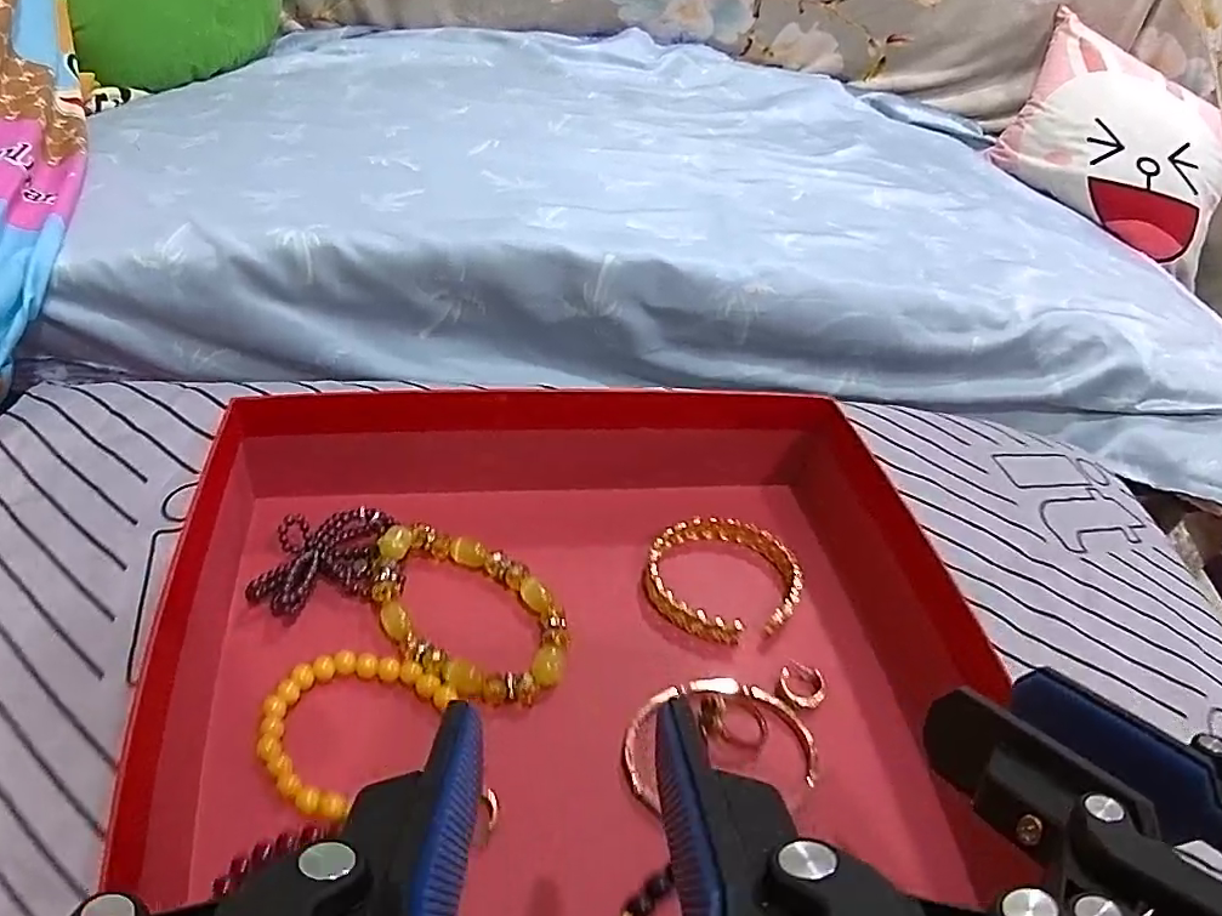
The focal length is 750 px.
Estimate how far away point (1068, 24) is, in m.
0.79
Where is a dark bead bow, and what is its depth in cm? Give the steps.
Pixel: (339, 550)
Opposite edges: (297, 612), (343, 511)
Span in pixels = √((343 - 297)² + (612 - 511)²) = 111 px
True span ≈ 3.9 cm
Depth = focal length × true span / span in pixels = 750 × 3.9 / 111 = 26.4 cm
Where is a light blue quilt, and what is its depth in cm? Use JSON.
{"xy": [447, 204], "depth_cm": 44.1}
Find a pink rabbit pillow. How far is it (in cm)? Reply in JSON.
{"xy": [1108, 138], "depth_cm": 76.1}
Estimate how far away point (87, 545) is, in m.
0.26
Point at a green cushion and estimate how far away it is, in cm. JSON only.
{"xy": [164, 1], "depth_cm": 67.5}
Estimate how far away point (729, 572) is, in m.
0.28
